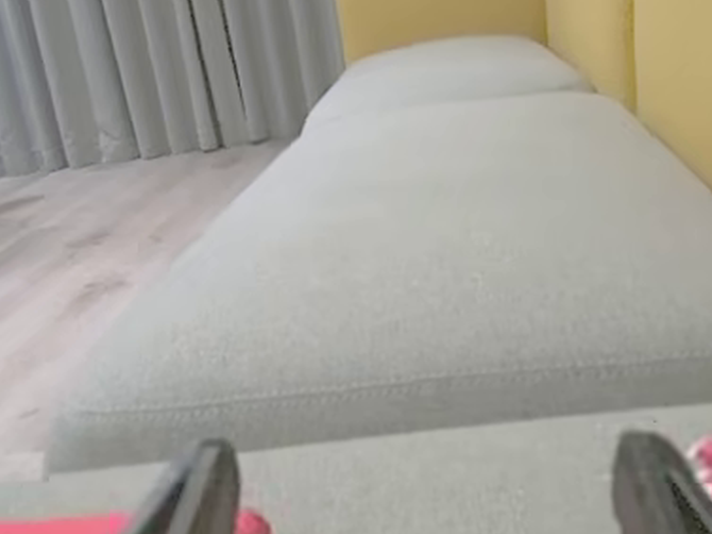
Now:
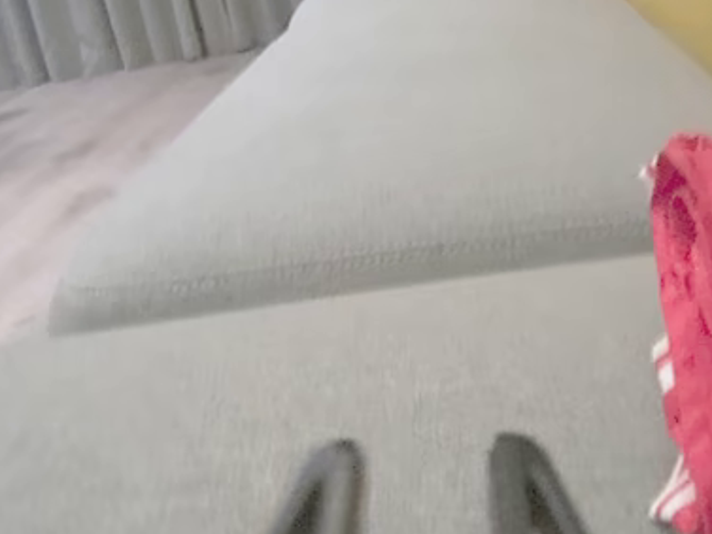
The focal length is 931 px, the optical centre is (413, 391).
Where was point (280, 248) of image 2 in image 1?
[286, 378]
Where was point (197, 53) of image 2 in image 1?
[213, 144]
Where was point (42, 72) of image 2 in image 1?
[60, 159]
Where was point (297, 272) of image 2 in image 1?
[302, 404]
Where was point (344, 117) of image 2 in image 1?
[354, 239]
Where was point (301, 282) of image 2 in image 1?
[305, 414]
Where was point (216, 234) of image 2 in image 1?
[221, 361]
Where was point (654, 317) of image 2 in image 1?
hidden
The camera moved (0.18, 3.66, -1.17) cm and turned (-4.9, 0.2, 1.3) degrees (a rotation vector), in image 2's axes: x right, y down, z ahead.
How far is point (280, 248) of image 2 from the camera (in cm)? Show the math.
Same point in image 1: (286, 378)
Lens distortion: small
Corrected for the turn = (286, 378) rotated by (4.9, -0.2, -1.3) degrees = (281, 301)
Parallax in y = 301 − 248 = 53 px
Pixels from centre = 301 − 391 = -90 px
Depth = (focal length × move down − pixels from centre × move ahead) / parallax = (931 × 3.66 − (-90) × (-1.17)) / 53 = (3407.46 − 105.3) / 53 = 3302.16 / 53 = 62.3 cm
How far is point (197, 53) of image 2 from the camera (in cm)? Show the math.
Same point in image 1: (213, 144)
Lens distortion: small
Corrected for the turn = (213, 144) rotated by (4.9, -0.2, -1.3) degrees = (198, 61)
Parallax in y = 61 − 53 = 8 px, too small to triangulate
Depth ≈ 358.8 cm
